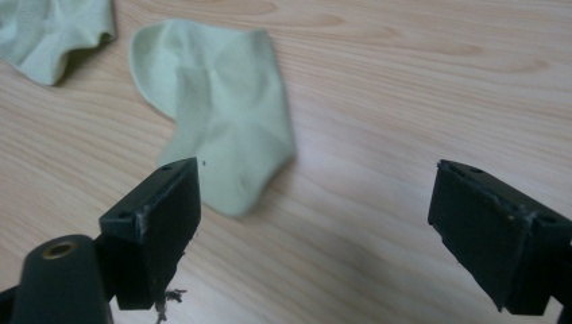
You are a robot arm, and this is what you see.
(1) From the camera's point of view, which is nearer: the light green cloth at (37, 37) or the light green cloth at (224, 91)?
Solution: The light green cloth at (224, 91) is nearer the lens.
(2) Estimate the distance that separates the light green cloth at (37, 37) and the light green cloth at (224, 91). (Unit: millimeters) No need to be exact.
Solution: About 170 millimeters, straight-line.
